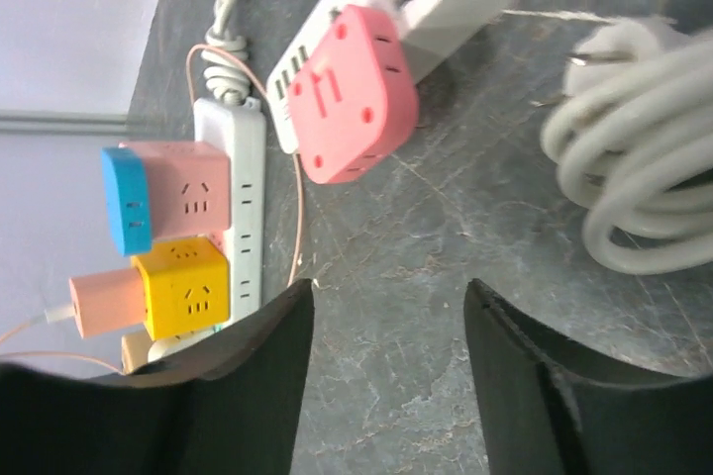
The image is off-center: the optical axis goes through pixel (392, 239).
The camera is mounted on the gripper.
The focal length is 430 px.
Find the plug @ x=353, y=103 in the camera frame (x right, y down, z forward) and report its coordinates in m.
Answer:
[-0.015, -0.052, 0.163]
